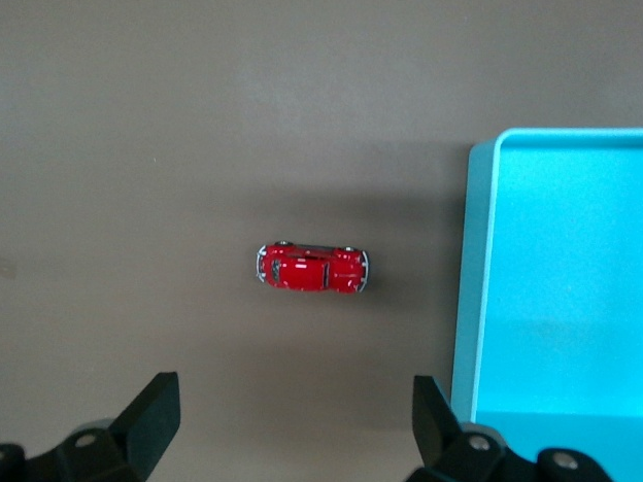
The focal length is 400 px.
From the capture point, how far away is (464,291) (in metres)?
0.400

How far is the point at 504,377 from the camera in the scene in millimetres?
443

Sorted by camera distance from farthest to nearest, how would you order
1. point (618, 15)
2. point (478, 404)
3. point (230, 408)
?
point (230, 408), point (478, 404), point (618, 15)

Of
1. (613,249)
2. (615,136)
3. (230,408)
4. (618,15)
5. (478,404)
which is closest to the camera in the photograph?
(615,136)

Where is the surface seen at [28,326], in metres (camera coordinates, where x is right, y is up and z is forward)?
(-0.352, -0.103, 0.479)

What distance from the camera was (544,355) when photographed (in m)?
0.433

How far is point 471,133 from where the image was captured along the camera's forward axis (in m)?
0.391

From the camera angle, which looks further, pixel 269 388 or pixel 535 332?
pixel 269 388

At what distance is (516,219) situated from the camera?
15.88 inches

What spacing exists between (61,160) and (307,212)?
27.2 centimetres

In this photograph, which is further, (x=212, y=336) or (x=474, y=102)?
(x=212, y=336)

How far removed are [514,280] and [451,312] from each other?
2.90 inches

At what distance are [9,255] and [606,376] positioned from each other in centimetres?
68.8

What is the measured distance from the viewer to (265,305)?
449 millimetres

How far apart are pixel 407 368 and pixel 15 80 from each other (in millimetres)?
520

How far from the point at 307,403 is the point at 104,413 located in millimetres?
258

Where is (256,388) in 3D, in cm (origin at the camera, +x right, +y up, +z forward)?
(-7.8, -17.6, 47.3)

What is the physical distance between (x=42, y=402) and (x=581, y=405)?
64.8 cm

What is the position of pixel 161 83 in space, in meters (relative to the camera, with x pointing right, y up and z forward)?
(-0.162, 0.159, 0.403)

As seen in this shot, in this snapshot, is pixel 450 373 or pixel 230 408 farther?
pixel 230 408

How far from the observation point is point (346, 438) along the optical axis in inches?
18.85

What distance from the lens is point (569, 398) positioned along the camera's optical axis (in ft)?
1.450

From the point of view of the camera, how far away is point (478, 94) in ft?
1.252
